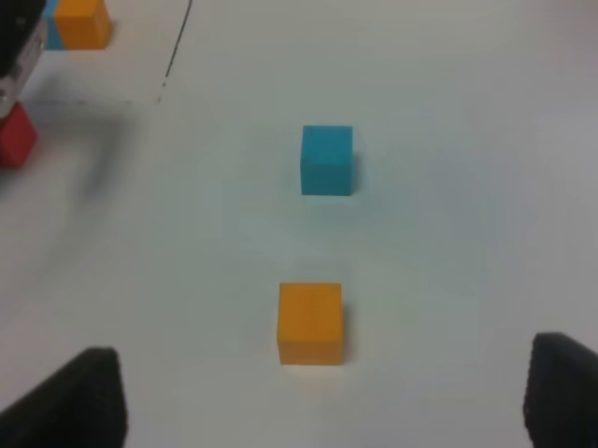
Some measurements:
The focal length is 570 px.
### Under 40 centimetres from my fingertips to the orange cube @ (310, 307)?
yes

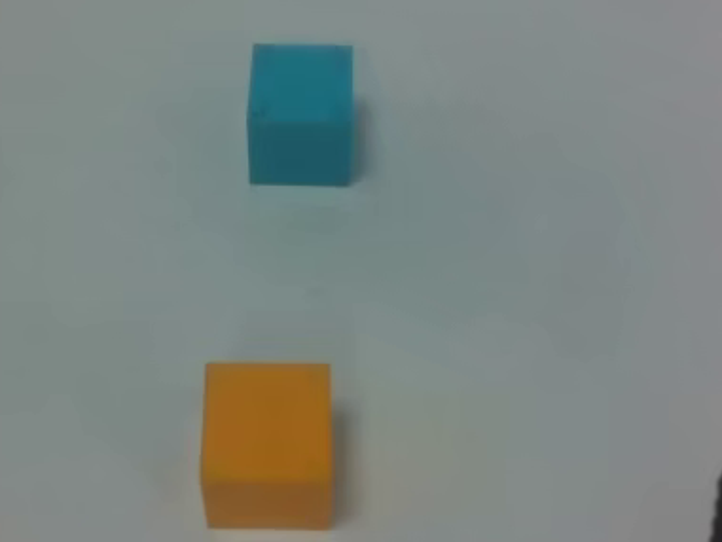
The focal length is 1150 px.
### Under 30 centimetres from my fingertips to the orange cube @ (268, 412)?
yes

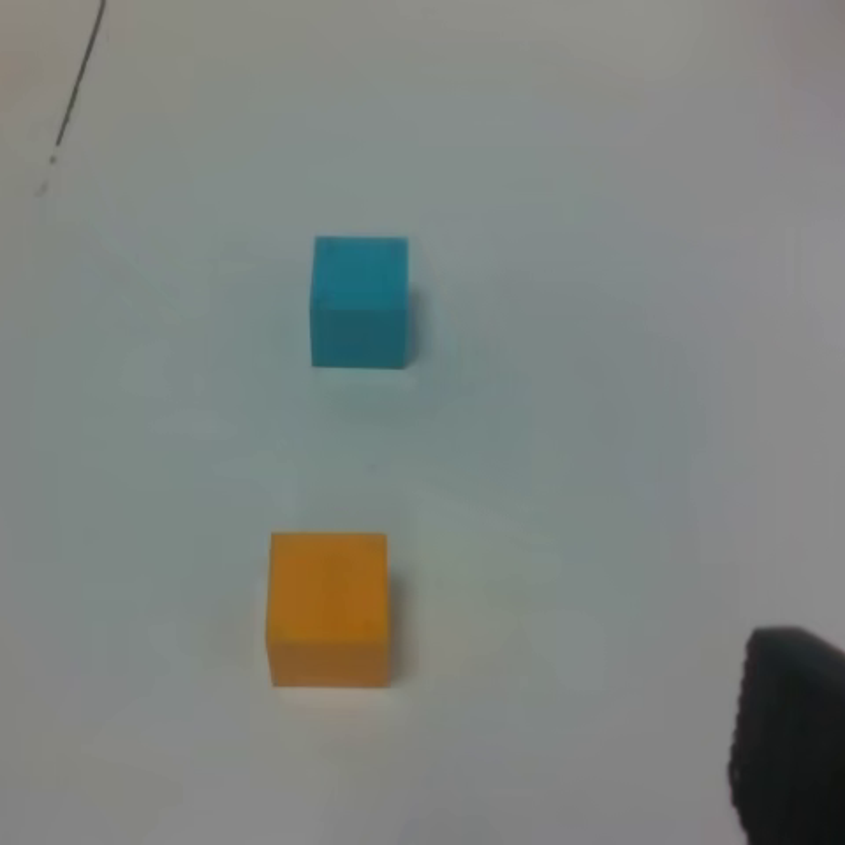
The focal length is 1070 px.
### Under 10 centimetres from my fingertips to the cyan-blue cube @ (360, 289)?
no

